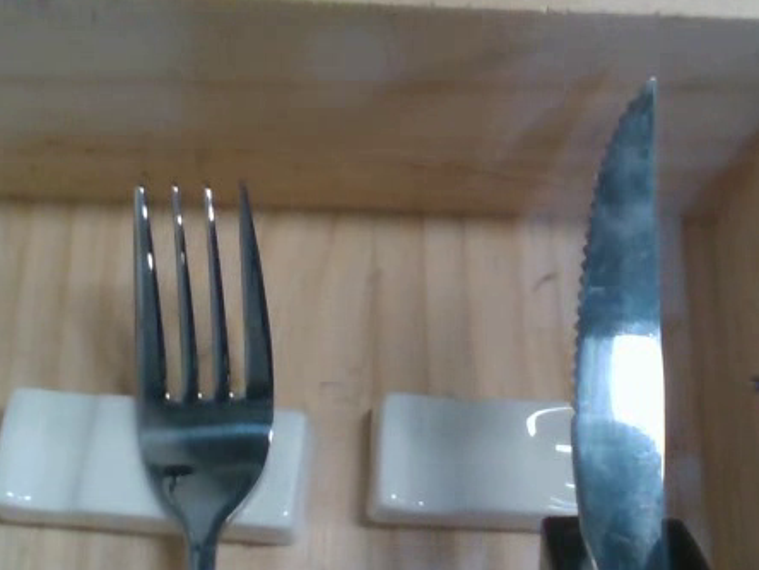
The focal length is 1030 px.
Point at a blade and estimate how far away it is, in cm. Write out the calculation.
Location: (619, 344)
Endpoints: (576, 353), (660, 353)
Span in the image = 660 - 576 = 84 px
True span ≈ 1.3 cm
Distance from the camera = focal length * true span / span in the image = 1030 * 1.3 / 84 = 15.9 cm
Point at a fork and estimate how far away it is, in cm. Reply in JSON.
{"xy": [205, 444], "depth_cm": 24.9}
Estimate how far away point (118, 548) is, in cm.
26.3
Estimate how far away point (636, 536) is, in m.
0.17
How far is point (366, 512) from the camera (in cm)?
26.5
